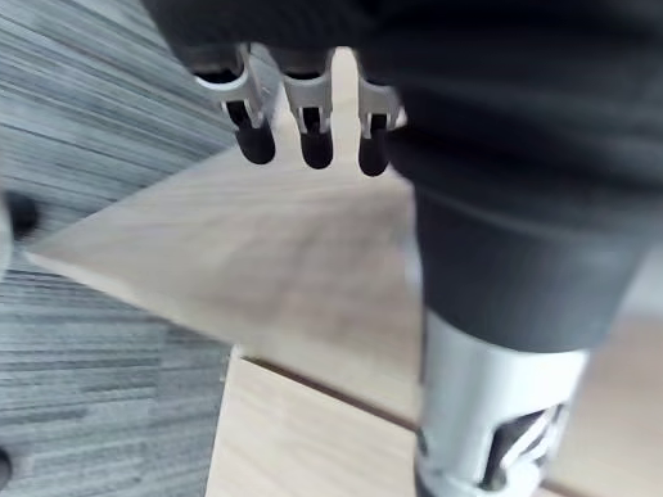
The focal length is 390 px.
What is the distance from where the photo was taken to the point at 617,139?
1.49 inches

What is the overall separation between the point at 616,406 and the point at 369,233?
0.094 meters

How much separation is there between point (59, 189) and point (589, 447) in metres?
0.650

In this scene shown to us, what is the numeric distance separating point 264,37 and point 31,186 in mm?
619

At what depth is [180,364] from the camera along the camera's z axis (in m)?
0.677

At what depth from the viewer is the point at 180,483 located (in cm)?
68.7

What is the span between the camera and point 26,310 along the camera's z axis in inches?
21.60

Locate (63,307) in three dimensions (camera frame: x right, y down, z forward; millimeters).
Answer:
(-362, 80, 574)

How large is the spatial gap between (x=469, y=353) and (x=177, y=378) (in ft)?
2.297

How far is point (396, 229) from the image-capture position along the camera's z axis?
0.474 ft

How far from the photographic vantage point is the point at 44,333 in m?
0.562

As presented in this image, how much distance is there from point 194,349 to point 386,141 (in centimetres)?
70.0

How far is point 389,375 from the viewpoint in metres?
0.116

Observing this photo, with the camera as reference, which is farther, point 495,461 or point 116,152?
point 116,152

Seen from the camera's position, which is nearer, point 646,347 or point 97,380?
point 646,347

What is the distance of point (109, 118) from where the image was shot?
1.960ft

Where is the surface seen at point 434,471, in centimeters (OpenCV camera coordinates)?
(2.0, 4.3, 7.3)

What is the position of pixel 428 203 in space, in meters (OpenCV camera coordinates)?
(0.015, -0.007, 0.059)

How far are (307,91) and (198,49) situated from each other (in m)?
0.053

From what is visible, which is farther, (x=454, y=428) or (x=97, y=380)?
(x=97, y=380)

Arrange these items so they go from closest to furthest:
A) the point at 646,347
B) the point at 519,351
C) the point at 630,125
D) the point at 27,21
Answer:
the point at 630,125 → the point at 519,351 → the point at 646,347 → the point at 27,21

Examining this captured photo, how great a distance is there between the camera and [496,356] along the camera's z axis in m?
0.058

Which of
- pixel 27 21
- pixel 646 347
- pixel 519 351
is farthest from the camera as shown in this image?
pixel 27 21
